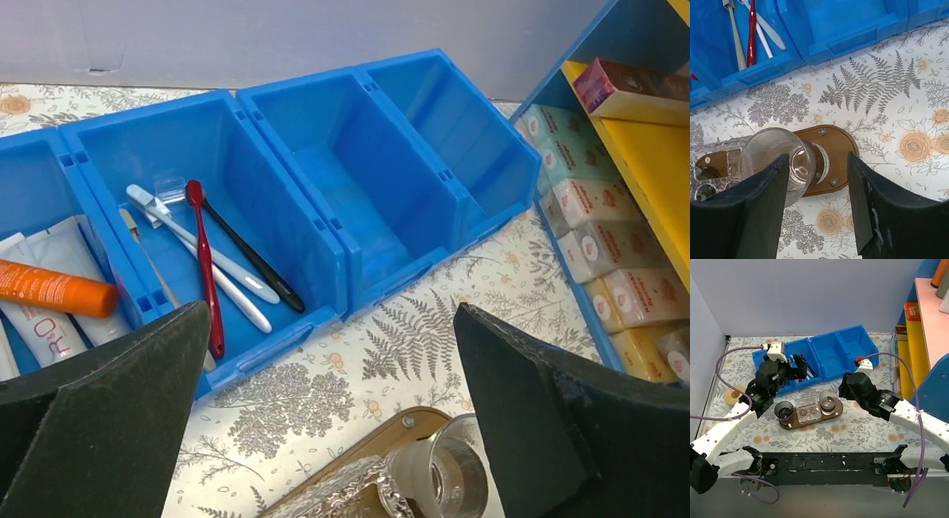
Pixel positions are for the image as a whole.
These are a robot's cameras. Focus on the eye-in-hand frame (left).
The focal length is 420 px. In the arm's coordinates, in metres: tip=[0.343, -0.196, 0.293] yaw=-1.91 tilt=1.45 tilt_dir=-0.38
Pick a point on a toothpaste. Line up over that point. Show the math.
Toothpaste: at (60, 326)
Going straight down, the gripper lands at: (235, 442)
Offset right in the picture ≈ -0.154 m
Offset up in the picture ≈ 0.071 m
Picture right, in the arm's axes = (cos(yaw), sin(yaw)) = (cos(-1.91), sin(-1.91)) = (-0.333, -0.943)
Picture up, in the arm's axes = (-sin(yaw), cos(yaw)) = (0.943, -0.333)
Move = offset right * picture right + offset up * picture up = -0.154 * (-0.333, -0.943) + 0.071 * (0.943, -0.333) = (0.118, 0.122) m
Target = tip + move = (0.343, -0.196) + (0.118, 0.122) = (0.461, -0.074) m
Length of the move = sqrt(0.118^2 + 0.122^2) = 0.170 m
Lined up before moving (within 0.02 m)? 0.170 >= 0.02, so no
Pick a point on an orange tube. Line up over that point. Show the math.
Orange tube: at (54, 289)
Going straight down, the gripper lands at: (235, 442)
Offset right in the picture ≈ -0.159 m
Offset up in the picture ≈ 0.090 m
Picture right, in the arm's axes = (cos(yaw), sin(yaw)) = (cos(-1.91), sin(-1.91)) = (-0.333, -0.943)
Picture up, in the arm's axes = (-sin(yaw), cos(yaw)) = (0.943, -0.333)
Move = offset right * picture right + offset up * picture up = -0.159 * (-0.333, -0.943) + 0.090 * (0.943, -0.333) = (0.138, 0.120) m
Target = tip + move = (0.343, -0.196) + (0.138, 0.120) = (0.481, -0.076) m
Length of the move = sqrt(0.138^2 + 0.120^2) = 0.183 m
Lined up before moving (within 0.02 m)? 0.183 >= 0.02, so no
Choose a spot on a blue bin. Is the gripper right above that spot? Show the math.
Blue bin: at (324, 205)
Going straight down, the gripper lands at: (235, 442)
Offset right in the picture ≈ 0.038 m
Offset up in the picture ≈ 0.179 m
Picture right, in the arm's axes = (cos(yaw), sin(yaw)) = (cos(-1.91), sin(-1.91)) = (-0.333, -0.943)
Picture up, in the arm's axes = (-sin(yaw), cos(yaw)) = (0.943, -0.333)
Move = offset right * picture right + offset up * picture up = 0.038 * (-0.333, -0.943) + 0.179 * (0.943, -0.333) = (0.156, -0.095) m
Target = tip + move = (0.343, -0.196) + (0.156, -0.095) = (0.499, -0.291) m
Length of the move = sqrt(0.156^2 + (-0.095)^2) = 0.183 m
Lined up (within 0.02 m)? 0.183 >= 0.02, so no
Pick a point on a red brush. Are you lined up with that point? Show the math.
Red brush: at (205, 282)
Going straight down, the gripper lands at: (235, 442)
Offset right in the picture ≈ -0.049 m
Offset up in the picture ≈ 0.134 m
Picture right, in the arm's axes = (cos(yaw), sin(yaw)) = (cos(-1.91), sin(-1.91)) = (-0.333, -0.943)
Picture up, in the arm's axes = (-sin(yaw), cos(yaw)) = (0.943, -0.333)
Move = offset right * picture right + offset up * picture up = -0.049 * (-0.333, -0.943) + 0.134 * (0.943, -0.333) = (0.143, 0.002) m
Target = tip + move = (0.343, -0.196) + (0.143, 0.002) = (0.486, -0.194) m
Length of the move = sqrt(0.143^2 + 0.002^2) = 0.143 m
Lined up (within 0.02 m)? 0.143 >= 0.02, so no
